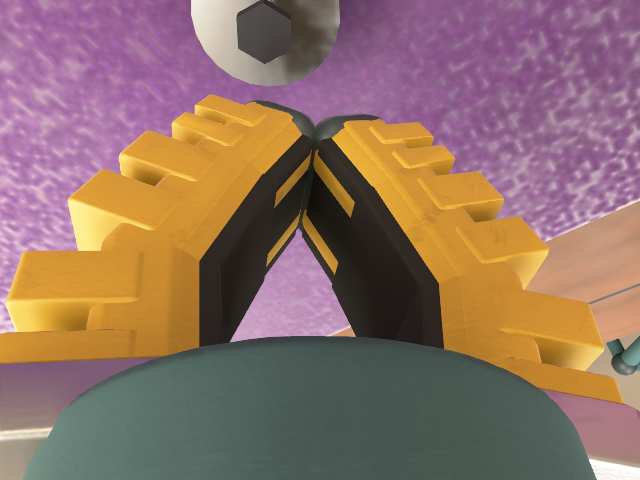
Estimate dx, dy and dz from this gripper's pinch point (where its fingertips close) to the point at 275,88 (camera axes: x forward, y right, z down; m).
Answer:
(0.050, -0.011, -0.038)

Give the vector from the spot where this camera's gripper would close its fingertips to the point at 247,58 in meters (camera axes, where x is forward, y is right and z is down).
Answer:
(0.016, -0.016, -0.036)

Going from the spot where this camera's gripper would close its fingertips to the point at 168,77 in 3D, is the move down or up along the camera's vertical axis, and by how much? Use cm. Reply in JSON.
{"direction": "up", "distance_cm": 4.0}

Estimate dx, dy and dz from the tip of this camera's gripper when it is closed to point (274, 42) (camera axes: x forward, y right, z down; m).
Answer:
(0.003, -0.008, -0.035)

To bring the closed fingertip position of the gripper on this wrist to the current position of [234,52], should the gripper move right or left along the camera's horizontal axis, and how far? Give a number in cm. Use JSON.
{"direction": "left", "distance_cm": 1.9}

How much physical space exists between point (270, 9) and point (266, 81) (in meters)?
0.025

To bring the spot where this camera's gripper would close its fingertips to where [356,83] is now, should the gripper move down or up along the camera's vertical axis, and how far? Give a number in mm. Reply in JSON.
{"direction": "up", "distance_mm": 39}

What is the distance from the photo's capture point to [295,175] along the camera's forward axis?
106 mm

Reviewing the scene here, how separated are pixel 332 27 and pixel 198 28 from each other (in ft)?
0.108

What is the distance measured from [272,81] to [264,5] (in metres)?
0.025

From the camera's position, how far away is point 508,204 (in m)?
0.204

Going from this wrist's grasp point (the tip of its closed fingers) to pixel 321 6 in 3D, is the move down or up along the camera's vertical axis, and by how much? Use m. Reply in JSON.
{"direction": "up", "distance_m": 0.045}

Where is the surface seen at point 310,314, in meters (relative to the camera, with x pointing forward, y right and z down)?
(0.250, -0.005, 0.036)

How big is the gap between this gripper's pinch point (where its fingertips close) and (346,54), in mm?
64

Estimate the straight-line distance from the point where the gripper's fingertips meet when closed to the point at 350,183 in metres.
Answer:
0.019

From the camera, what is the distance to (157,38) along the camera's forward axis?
0.510 ft

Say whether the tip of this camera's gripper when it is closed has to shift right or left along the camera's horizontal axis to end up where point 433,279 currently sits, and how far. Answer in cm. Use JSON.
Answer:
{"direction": "right", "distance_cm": 2.1}

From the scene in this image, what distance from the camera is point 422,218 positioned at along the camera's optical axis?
91 mm

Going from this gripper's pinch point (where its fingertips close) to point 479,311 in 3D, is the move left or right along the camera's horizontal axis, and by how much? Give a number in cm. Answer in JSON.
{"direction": "right", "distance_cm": 2.7}

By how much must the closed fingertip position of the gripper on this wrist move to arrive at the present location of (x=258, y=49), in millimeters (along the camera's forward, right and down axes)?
(4, -11, -34)
